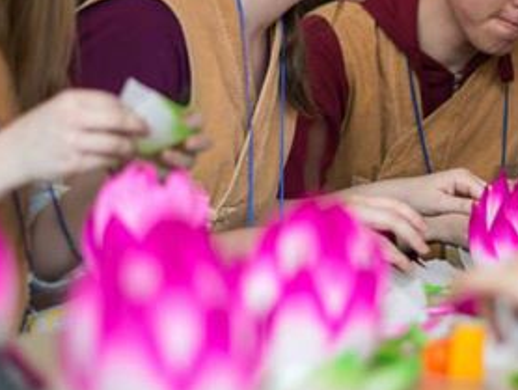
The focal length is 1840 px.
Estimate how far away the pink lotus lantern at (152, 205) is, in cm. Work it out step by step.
Edge pixels: (83, 233), (209, 200)
Real span ≈ 13.9 cm
Apparent span = √((209 - 83)² + (233 - 200)²) = 130 px
Distance from the camera = focal length × real span / apparent span = 1840 × 13.9 / 130 = 196.7 cm
